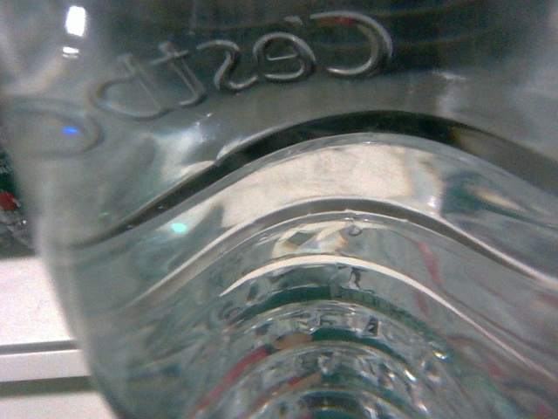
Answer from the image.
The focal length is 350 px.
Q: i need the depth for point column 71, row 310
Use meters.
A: That's 0.234 m.
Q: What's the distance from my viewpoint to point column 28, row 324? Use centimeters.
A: Close to 31.2 cm.
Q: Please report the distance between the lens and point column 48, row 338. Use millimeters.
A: About 295 mm.
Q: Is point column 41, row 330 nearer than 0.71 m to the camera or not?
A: yes
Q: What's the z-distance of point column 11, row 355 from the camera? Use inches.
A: 11.4 in, roughly.
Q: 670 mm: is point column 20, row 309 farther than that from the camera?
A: no
